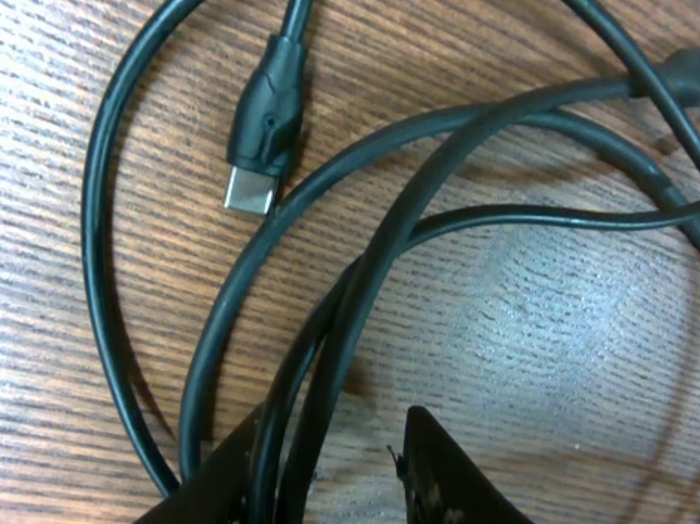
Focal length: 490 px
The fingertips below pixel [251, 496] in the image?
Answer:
no
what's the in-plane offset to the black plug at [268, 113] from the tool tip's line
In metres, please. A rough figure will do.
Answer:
left: 0.01 meters, up: 0.06 meters
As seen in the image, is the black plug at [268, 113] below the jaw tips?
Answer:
no
